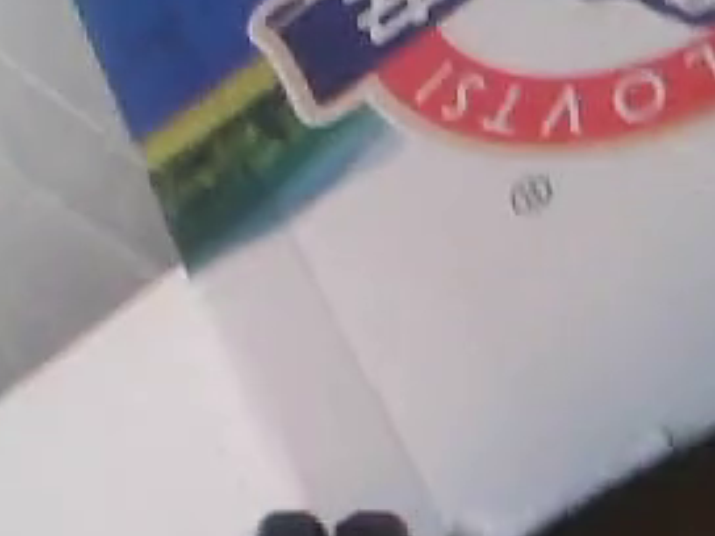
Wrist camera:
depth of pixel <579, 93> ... 24.2 cm.
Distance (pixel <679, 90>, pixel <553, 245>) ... 3.6 cm.
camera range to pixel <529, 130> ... 24.3 cm.
